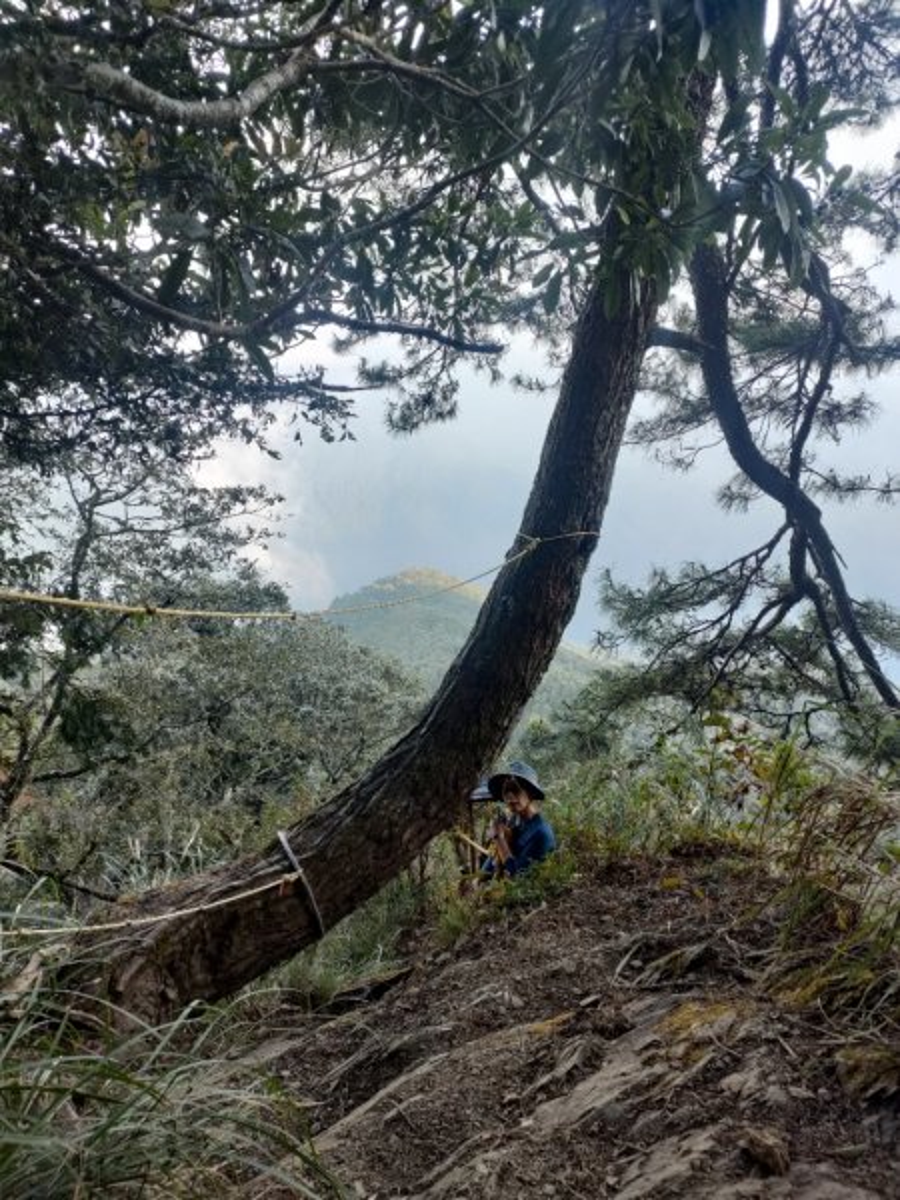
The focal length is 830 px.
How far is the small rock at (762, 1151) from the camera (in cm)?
101.9
